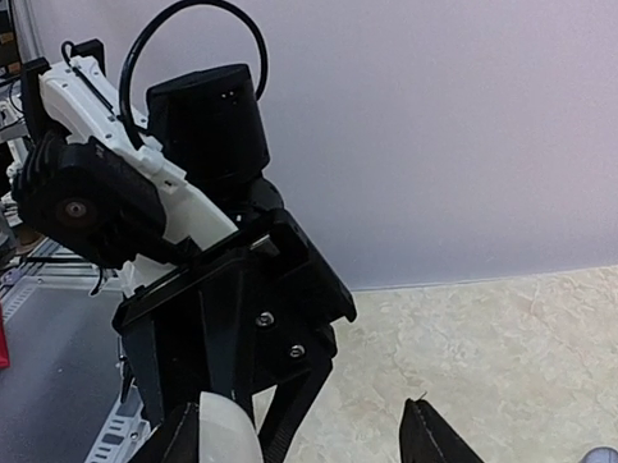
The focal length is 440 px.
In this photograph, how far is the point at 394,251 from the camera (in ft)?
2.176

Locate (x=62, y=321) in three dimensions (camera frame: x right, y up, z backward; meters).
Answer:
(-0.424, -0.163, -0.663)

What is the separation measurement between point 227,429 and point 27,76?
1.324ft

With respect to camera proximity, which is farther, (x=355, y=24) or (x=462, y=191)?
(x=462, y=191)

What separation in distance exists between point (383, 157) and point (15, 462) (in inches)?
25.31

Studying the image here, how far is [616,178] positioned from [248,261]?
0.641 metres

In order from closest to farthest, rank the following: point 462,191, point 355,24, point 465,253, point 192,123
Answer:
point 192,123 → point 355,24 → point 462,191 → point 465,253

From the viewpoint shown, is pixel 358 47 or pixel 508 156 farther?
pixel 508 156

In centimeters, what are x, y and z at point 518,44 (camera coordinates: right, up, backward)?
(27.3, 23.6, -48.1)

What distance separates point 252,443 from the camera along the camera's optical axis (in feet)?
0.380

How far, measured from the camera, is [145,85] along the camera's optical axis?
0.571 meters

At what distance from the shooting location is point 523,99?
518 mm

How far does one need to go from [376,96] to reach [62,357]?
603 millimetres

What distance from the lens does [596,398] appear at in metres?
0.402

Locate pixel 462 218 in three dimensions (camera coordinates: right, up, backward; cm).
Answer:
(22.8, 1.8, -62.2)

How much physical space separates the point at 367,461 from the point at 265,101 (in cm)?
45.7

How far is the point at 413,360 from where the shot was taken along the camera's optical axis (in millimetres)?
516

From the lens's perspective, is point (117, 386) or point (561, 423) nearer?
point (561, 423)

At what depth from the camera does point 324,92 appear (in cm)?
55.1

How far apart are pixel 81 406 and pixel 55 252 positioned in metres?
0.504

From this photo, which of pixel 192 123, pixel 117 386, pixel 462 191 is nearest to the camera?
pixel 192 123

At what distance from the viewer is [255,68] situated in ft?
1.785

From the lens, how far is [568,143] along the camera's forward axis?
54.1 centimetres
